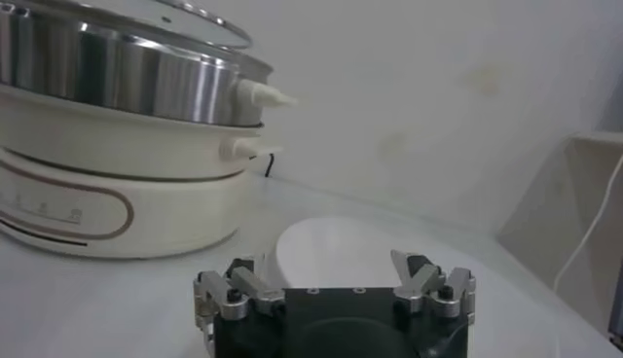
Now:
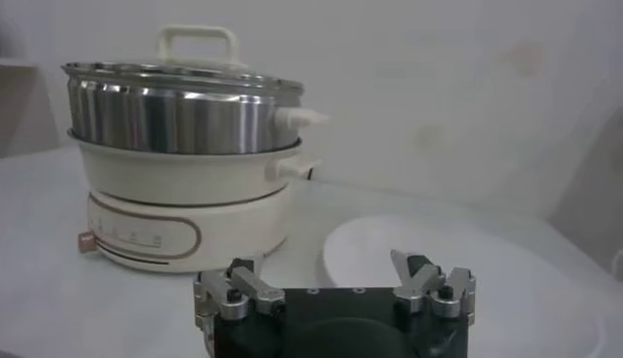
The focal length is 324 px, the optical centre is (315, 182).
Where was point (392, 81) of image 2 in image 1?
[361, 88]
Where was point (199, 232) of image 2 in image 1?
[130, 210]
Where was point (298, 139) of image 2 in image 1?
[259, 123]
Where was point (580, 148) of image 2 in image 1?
[528, 173]
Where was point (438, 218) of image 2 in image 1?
[395, 229]
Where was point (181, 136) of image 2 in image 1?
[123, 89]
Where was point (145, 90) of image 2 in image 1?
[83, 26]
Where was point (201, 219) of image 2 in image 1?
[135, 194]
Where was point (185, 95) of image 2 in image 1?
[134, 41]
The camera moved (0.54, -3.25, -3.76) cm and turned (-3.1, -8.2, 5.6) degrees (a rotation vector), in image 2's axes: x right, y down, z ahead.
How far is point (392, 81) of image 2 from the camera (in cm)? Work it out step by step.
Same point in image 1: (361, 88)
Lens distortion: small
Corrected for the turn = (361, 88) rotated by (3.1, 8.2, -5.6) degrees = (400, 59)
Shift in y = 59 − 81 = -22 px
Pixels from centre = 59 − 182 = -123 px
Depth = (focal length × move down − pixels from centre × move ahead) ÷ shift = (324 × (-3.25) − (-123) × (-3.76)) ÷ (-22) = (-1053 − 462.48) ÷ (-22) = -1515.48 ÷ (-22) = 68.9 cm
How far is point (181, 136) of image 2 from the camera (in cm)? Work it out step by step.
Same point in image 1: (123, 89)
Lens distortion: small
Corrected for the turn = (123, 89) rotated by (3.1, 8.2, -5.6) degrees = (171, 93)
Shift in y = 93 − 136 = -43 px
Pixels from centre = 93 − 182 = -89 px
Depth = (focal length × move down − pixels from centre × move ahead) ÷ shift = (324 × (-3.25) − (-89) × (-3.76)) ÷ (-43) = (-1053 − 334.64) ÷ (-43) = -1387.64 ÷ (-43) = 32.3 cm
